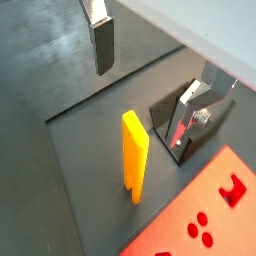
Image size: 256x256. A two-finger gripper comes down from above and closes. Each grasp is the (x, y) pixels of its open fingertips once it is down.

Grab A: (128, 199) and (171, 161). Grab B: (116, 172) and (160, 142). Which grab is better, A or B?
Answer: B

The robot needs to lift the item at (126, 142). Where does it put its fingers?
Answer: [[117, 117], [155, 184]]

